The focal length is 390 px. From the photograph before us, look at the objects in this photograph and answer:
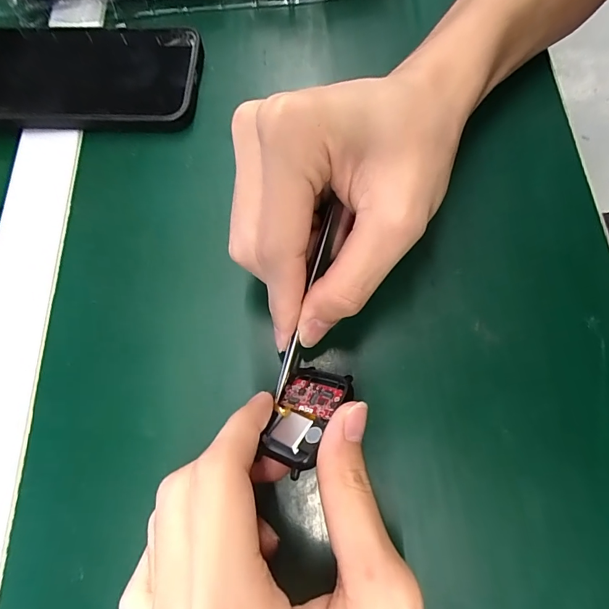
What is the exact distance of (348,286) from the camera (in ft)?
0.524

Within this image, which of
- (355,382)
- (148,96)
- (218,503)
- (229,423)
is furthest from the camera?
(148,96)

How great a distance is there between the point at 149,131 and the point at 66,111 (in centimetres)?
5.5

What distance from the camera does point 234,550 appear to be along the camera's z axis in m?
0.112

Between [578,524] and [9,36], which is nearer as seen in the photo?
[578,524]

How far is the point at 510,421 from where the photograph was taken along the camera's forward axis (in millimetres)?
176

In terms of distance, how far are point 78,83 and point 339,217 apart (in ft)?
0.657

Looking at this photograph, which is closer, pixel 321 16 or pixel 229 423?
pixel 229 423

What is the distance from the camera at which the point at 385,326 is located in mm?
201

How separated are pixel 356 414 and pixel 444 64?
6.28 inches

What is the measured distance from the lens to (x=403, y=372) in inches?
7.47

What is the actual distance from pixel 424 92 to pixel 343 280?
0.088m

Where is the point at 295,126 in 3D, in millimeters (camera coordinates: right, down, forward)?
(-3, -63, 140)

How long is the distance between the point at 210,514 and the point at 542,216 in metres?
0.218

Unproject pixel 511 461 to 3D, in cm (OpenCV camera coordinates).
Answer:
(9.0, 6.9, 16.9)

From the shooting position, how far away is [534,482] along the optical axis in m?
0.165

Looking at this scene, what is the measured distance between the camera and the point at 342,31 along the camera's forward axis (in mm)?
278

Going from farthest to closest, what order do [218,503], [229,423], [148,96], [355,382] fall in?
[148,96]
[355,382]
[229,423]
[218,503]

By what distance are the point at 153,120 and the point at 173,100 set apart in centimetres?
1.7

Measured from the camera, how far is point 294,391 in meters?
0.180

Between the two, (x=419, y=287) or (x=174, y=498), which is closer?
(x=174, y=498)

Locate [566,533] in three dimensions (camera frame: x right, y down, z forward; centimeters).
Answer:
(10.8, 9.5, 15.8)

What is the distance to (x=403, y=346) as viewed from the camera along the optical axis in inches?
7.68
